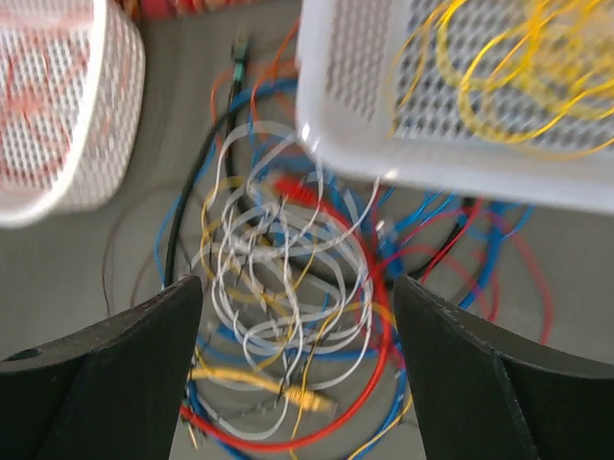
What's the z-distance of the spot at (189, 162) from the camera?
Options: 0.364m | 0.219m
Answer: 0.364m
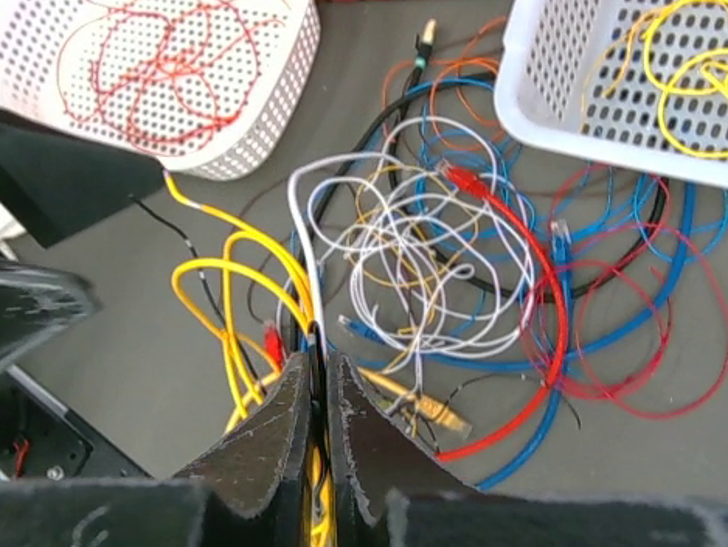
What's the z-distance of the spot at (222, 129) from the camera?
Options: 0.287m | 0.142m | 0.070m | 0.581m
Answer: 0.581m
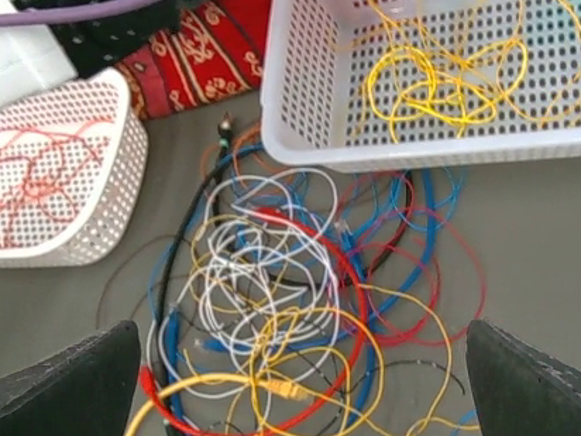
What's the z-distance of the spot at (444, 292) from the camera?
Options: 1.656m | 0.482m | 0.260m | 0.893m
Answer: 0.482m
